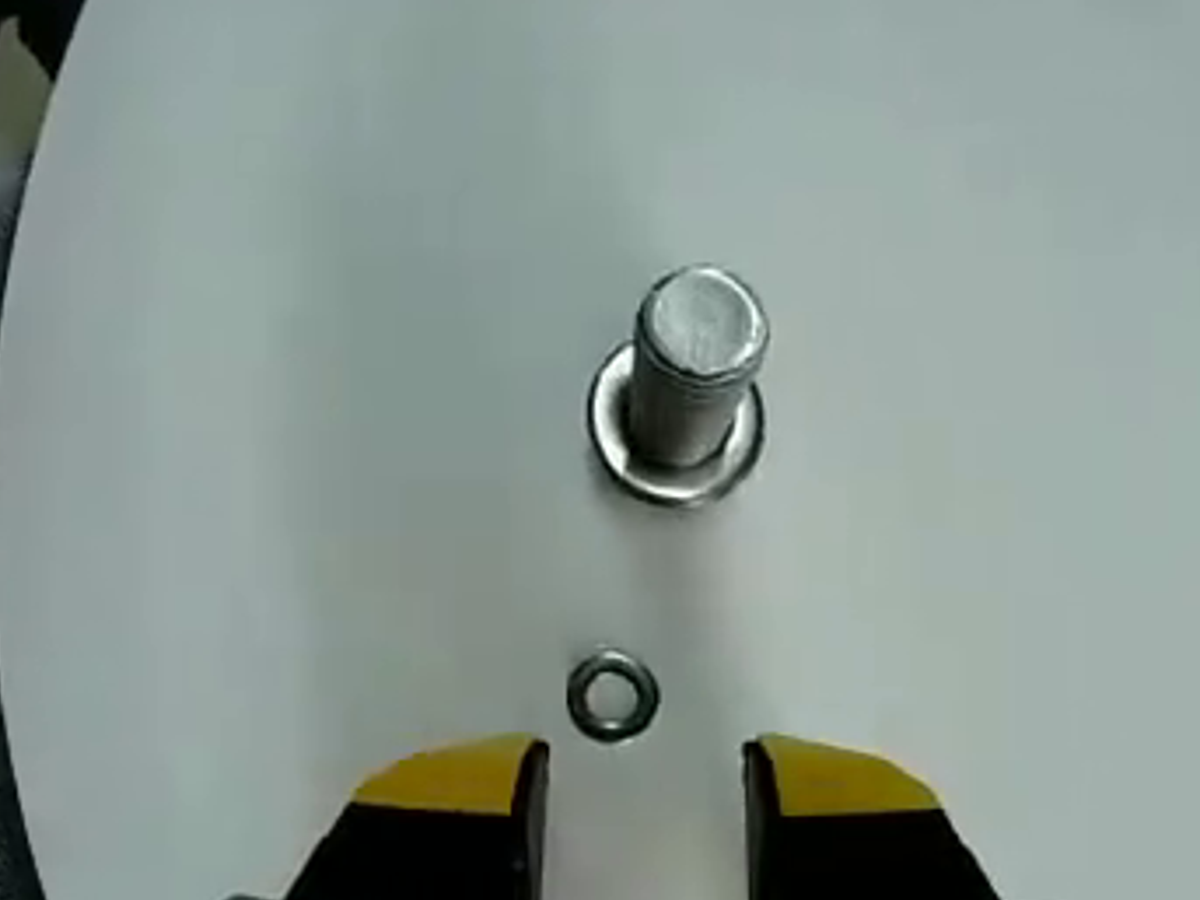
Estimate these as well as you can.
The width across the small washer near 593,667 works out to 0.8 inches.
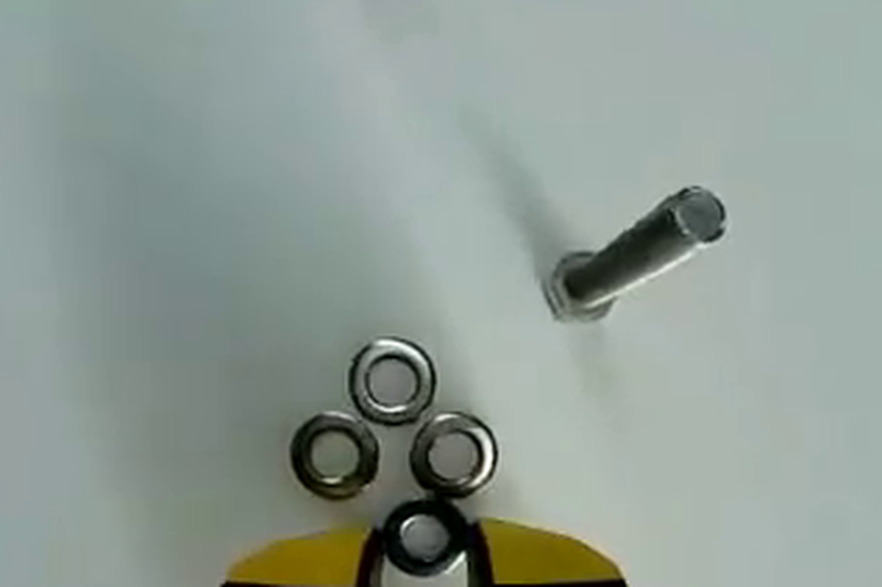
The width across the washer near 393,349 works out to 0.8 inches.
